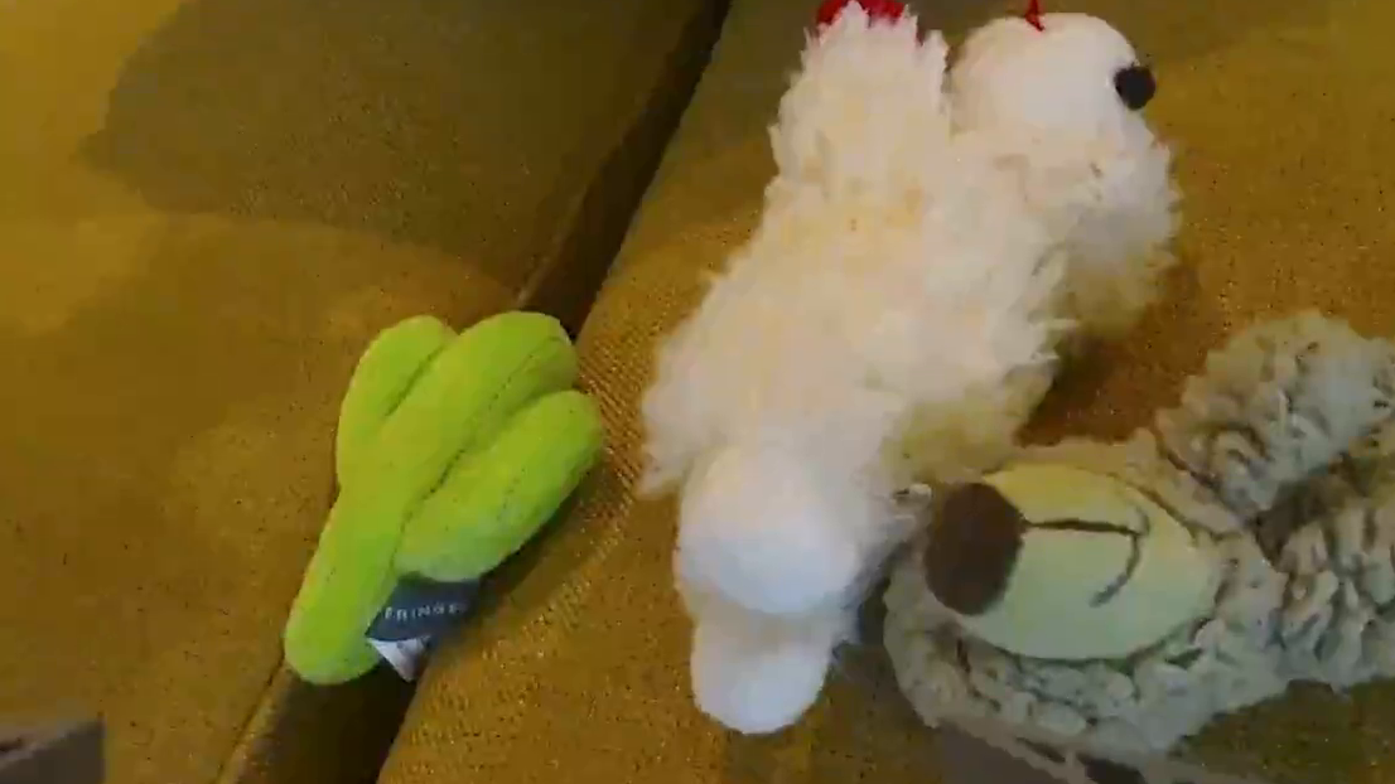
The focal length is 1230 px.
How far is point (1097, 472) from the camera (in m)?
0.177
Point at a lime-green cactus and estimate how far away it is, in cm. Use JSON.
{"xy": [468, 438], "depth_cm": 29.4}
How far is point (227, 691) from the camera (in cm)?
29.4
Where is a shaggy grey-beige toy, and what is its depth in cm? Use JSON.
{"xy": [1342, 516], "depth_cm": 16.3}
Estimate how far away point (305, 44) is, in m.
0.489
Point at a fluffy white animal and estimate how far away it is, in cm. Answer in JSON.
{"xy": [973, 212], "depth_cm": 21.6}
